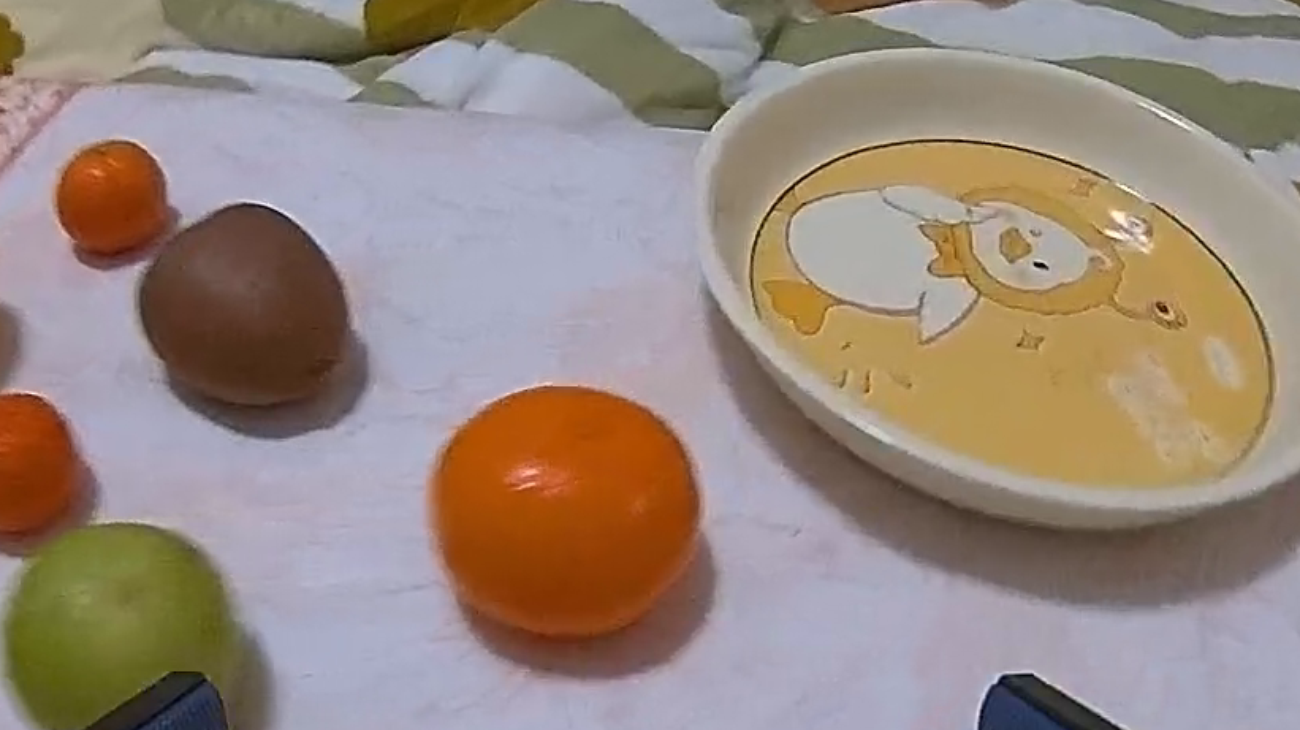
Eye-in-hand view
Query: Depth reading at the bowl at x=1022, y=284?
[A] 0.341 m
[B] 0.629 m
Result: A
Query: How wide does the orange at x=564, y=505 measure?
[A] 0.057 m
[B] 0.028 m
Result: A
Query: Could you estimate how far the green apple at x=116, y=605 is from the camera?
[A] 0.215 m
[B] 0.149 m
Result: A
